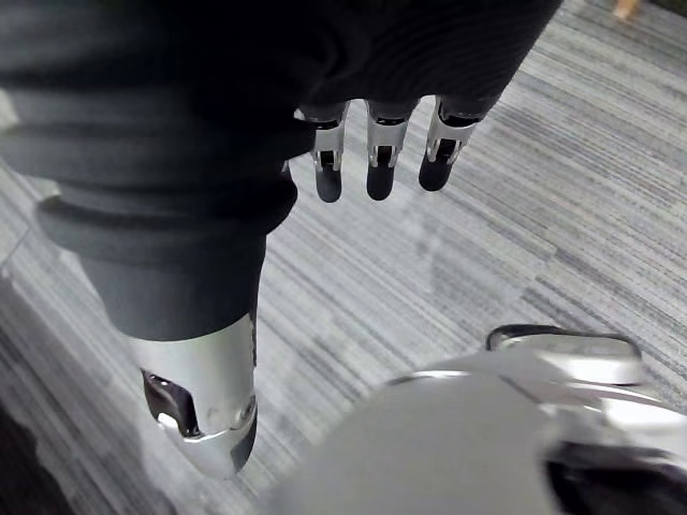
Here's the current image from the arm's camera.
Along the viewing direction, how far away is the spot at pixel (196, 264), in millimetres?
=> 59 millimetres
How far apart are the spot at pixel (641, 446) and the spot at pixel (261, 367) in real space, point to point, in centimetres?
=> 55 centimetres
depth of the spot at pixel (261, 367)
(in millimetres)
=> 615 millimetres
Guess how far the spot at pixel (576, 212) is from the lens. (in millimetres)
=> 488 millimetres
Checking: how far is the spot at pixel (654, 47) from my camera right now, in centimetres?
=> 49 centimetres
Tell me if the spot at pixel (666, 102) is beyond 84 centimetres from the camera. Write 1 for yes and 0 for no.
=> 0
